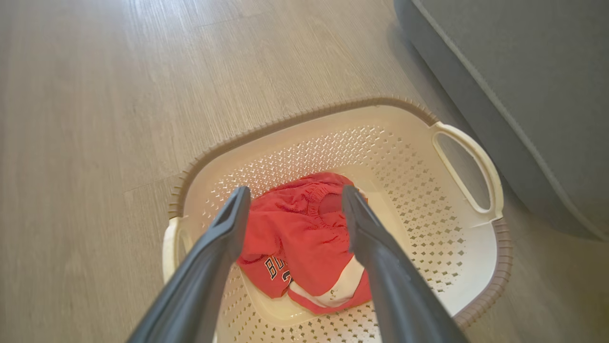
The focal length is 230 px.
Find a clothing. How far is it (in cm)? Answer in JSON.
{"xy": [297, 261], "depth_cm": 29.3}
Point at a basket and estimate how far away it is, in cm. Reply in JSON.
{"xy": [367, 138], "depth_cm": 31.4}
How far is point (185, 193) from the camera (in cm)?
21.1
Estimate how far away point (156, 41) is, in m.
0.481
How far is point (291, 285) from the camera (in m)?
0.308
